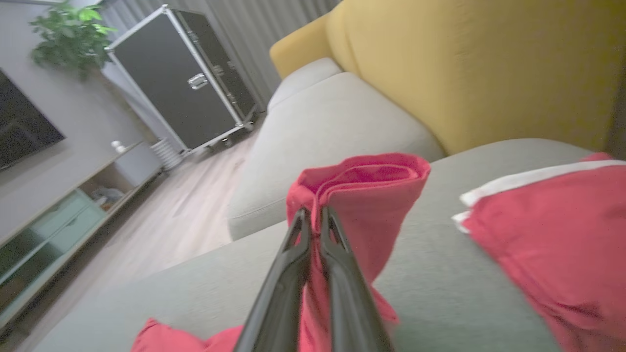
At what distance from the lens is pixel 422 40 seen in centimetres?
44.3

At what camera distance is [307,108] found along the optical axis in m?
0.952

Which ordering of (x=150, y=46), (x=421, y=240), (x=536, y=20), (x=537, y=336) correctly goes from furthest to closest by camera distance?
(x=150, y=46) → (x=536, y=20) → (x=421, y=240) → (x=537, y=336)

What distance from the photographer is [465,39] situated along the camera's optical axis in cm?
36.2

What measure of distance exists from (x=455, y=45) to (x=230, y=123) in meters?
2.388

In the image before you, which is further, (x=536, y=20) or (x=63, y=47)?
(x=63, y=47)

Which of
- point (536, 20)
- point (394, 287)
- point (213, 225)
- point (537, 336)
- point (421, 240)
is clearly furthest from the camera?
point (213, 225)

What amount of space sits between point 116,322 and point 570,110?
33.92 inches

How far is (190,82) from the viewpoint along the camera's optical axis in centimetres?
222.6

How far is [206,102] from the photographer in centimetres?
233.2

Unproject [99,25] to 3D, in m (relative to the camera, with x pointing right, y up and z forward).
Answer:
(-2.273, 1.803, 2.425)

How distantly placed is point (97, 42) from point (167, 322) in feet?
10.823

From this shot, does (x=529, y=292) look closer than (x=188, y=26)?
Yes

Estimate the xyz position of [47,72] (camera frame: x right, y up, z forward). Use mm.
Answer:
(-2613, 1204, 2207)

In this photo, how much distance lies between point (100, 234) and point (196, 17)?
7.659 ft

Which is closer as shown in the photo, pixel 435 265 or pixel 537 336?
pixel 537 336

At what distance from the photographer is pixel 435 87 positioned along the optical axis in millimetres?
464

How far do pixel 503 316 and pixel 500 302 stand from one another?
0.037 ft

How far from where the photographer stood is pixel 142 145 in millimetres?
2606

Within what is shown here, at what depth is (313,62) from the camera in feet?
7.427

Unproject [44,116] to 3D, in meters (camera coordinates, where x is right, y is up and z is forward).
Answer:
(-2.379, 0.700, 2.010)

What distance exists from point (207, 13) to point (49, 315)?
3.263m

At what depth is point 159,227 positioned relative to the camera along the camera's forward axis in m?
1.697
